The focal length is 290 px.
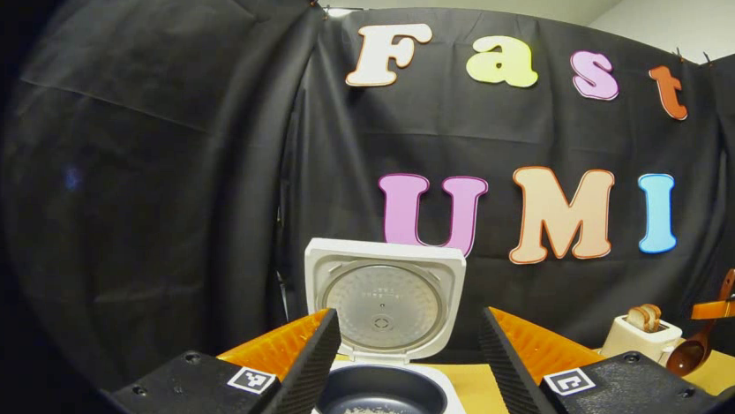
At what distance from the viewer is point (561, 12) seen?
3.808 feet

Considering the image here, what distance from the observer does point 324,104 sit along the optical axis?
84.4 centimetres

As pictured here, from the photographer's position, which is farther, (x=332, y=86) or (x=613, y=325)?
(x=332, y=86)

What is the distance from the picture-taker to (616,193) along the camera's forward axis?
0.578m

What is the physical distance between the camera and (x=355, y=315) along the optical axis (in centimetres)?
43.1

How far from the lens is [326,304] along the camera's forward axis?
42.6 cm

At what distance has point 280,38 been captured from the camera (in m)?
0.719

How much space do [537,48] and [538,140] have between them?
399 millimetres

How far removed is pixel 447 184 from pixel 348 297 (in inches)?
18.15

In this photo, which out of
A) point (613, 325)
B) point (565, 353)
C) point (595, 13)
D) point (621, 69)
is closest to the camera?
point (565, 353)

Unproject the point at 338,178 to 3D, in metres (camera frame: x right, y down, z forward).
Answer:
(-0.088, -0.095, 0.839)

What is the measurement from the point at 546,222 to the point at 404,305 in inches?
19.07

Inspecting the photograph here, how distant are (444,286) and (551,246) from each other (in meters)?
0.449

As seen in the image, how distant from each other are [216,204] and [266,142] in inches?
10.04

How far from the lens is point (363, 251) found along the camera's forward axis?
389 mm

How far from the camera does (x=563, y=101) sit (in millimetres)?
633

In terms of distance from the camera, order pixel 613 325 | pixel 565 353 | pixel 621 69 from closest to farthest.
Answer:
pixel 565 353 → pixel 613 325 → pixel 621 69

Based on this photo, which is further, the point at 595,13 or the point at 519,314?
the point at 595,13

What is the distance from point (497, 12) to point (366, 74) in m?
0.572

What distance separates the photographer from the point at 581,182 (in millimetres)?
603

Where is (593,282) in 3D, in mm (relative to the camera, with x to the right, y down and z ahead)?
(641, 270, 602)

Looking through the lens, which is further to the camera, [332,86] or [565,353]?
[332,86]

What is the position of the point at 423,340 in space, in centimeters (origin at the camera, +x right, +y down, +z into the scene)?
(8.5, 25.7, 42.1)
